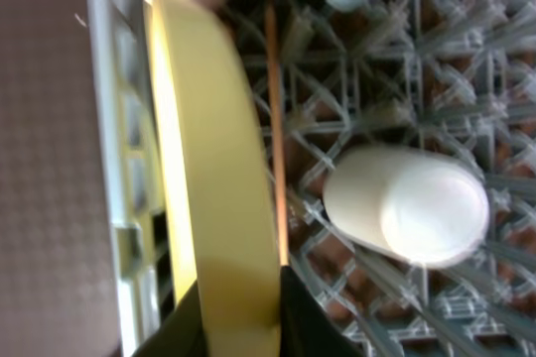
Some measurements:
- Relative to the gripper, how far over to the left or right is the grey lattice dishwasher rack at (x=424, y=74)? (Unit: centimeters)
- 14.4 centimeters to the right
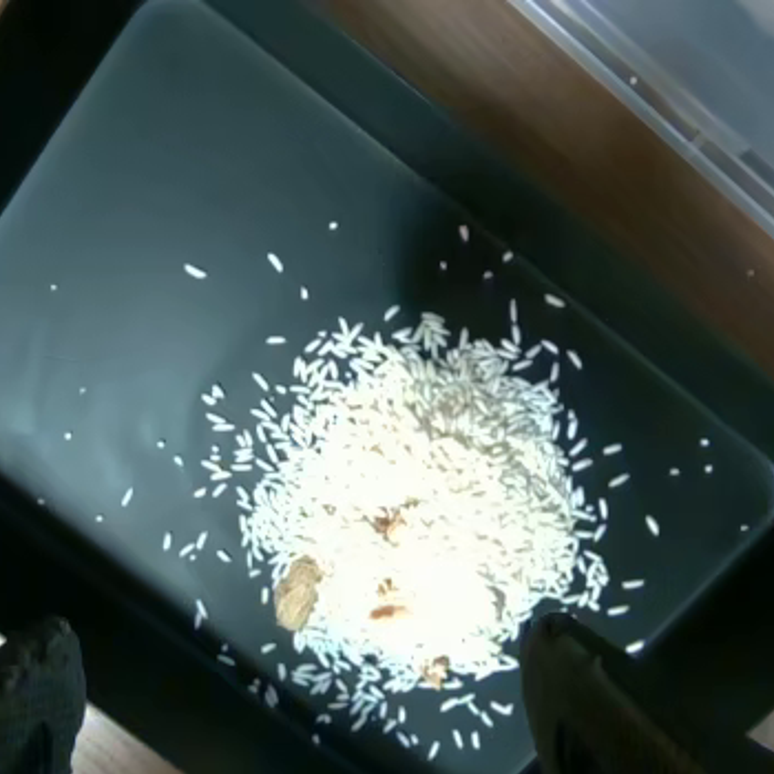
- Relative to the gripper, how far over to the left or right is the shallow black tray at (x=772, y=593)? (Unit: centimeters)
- 14.3 centimeters to the right
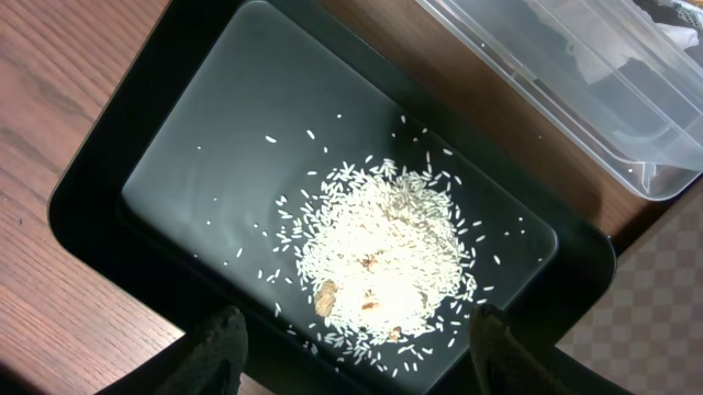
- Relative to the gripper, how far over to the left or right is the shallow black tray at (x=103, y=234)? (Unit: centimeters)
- 15.5 centimeters to the left
